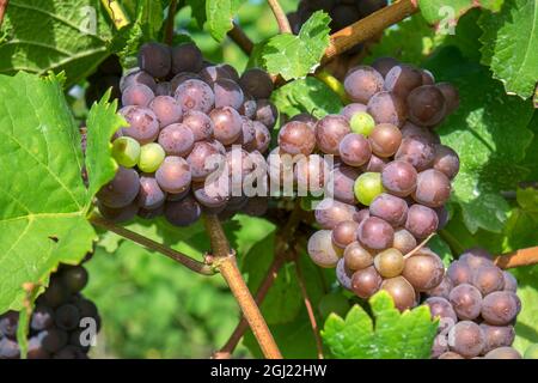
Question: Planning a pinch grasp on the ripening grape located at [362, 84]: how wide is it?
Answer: Approx. 15 mm

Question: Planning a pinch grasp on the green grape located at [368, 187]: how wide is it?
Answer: Approx. 10 mm

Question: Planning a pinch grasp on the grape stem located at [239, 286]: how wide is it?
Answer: Approx. 6 mm

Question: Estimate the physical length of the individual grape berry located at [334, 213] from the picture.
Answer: Approx. 15 mm

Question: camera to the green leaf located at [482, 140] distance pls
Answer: Approx. 551 mm

